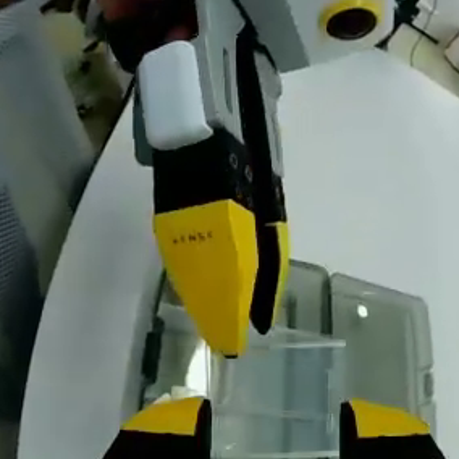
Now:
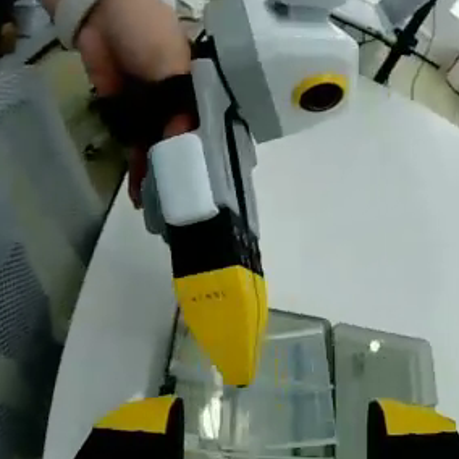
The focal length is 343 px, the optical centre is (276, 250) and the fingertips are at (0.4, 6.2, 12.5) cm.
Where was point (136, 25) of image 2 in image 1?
out of view
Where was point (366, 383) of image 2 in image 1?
[361, 337]
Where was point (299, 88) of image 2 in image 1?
[327, 11]
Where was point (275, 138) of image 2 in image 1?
[301, 67]
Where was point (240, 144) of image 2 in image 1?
[261, 73]
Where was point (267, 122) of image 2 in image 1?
[290, 49]
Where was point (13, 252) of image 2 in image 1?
[0, 198]
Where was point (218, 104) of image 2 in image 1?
[226, 19]
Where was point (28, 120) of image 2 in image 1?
[23, 59]
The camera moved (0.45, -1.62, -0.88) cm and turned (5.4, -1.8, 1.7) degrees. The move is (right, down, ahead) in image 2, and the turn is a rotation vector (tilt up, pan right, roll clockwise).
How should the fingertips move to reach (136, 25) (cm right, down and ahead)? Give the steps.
Same point in image 1: out of view, so can't triangulate
Depth by eye: about 13.3 cm
Right of the camera: about -6.9 cm
Down from the camera: about -11.2 cm
From the fingertips = (right, down, depth) - fingertips = (-6.9, -11.2, 13.3) - (0.4, 6.2, 12.5) = (-7.3, -17.4, 0.8) cm
Is that point where the fingertips would close? no
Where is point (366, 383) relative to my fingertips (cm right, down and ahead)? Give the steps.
Same point in image 1: (361, 337)
Lens distortion: too large to triangulate
Depth by eye: about 25.9 cm
Right of the camera: about 7.4 cm
Down from the camera: about 10.9 cm
From the fingertips = (right, down, depth) - fingertips = (7.4, 10.9, 25.9) - (0.4, 6.2, 12.5) = (7.0, 4.7, 13.4) cm
Is that point where the fingertips would close? no
